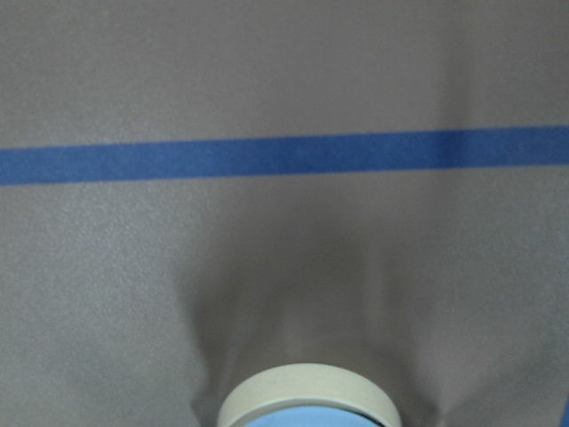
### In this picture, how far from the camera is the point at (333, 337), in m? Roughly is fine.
0.14 m

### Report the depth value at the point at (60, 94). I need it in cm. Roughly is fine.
11 cm

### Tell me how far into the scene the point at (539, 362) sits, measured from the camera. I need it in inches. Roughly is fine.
5 in

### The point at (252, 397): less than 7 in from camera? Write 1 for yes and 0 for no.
1

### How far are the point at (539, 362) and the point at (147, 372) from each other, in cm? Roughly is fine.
13 cm

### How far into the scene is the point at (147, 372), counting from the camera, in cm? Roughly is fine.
14 cm

